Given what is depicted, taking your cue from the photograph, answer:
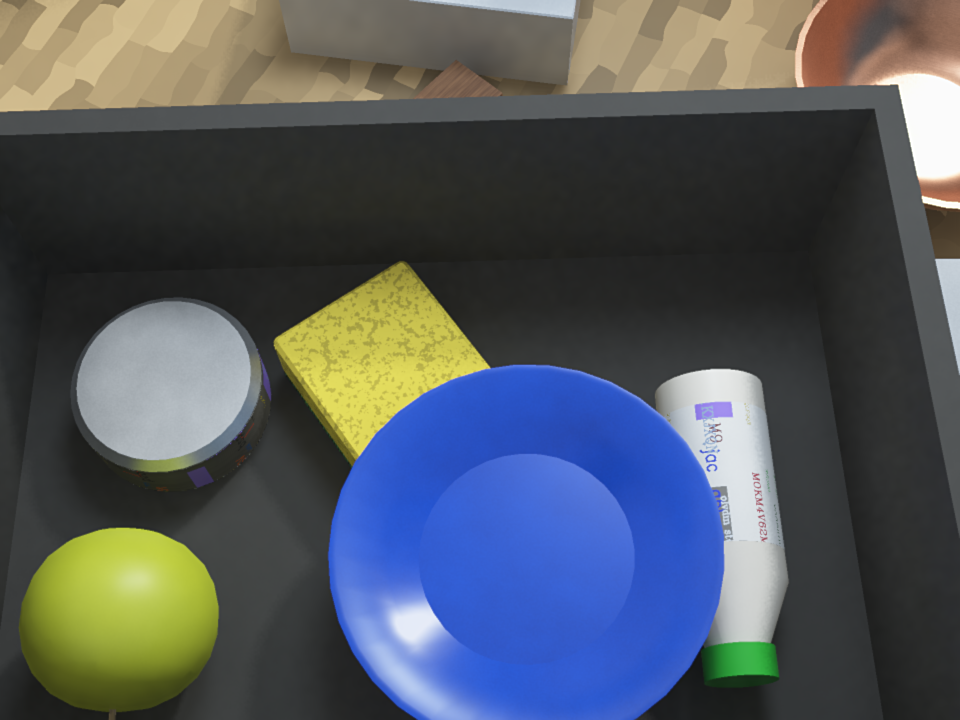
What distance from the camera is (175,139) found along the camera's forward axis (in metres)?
0.505

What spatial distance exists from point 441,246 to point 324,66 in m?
0.140

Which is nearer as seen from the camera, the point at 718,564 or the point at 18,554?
the point at 718,564

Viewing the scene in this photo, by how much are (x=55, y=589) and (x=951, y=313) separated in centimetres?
40.2

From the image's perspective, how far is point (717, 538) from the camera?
481 millimetres

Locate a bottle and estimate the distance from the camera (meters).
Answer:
(746, 513), 0.501 meters

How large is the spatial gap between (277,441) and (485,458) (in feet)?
0.354

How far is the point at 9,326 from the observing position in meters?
0.553

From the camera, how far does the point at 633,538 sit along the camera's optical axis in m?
0.499

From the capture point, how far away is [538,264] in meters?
0.604

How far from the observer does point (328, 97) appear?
651mm

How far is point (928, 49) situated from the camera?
2.133ft

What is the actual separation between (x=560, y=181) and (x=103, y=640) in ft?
0.881

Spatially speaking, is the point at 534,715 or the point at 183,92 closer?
the point at 534,715

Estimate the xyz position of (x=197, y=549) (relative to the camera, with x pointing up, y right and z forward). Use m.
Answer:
(-0.085, -0.126, 0.546)

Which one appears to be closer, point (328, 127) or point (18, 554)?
point (328, 127)

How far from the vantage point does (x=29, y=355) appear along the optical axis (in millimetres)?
577

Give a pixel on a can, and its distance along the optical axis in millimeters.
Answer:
(171, 394), 539 millimeters

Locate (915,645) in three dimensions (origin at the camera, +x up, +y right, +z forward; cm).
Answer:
(-11.0, 16.8, 47.1)
